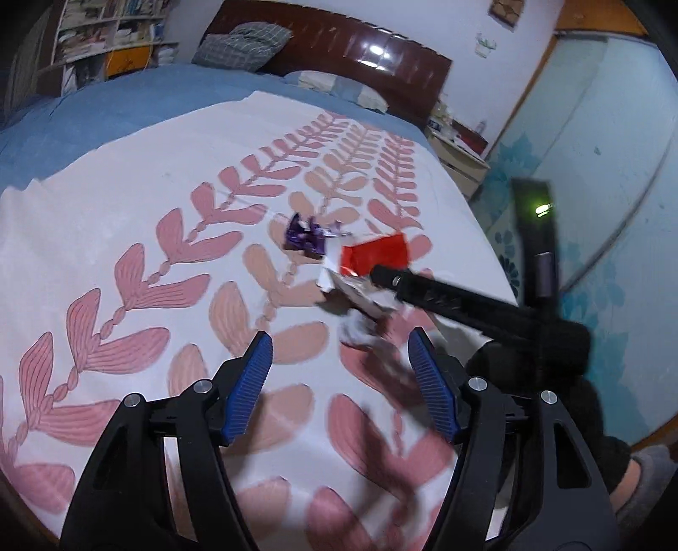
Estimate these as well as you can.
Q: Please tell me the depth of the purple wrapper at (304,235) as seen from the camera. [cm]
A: 29.1 cm
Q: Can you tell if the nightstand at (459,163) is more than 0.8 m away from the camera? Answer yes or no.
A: Yes
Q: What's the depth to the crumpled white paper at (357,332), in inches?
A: 8.8 in
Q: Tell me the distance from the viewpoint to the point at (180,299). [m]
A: 0.191 m
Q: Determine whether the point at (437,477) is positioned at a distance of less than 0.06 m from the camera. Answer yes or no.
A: No
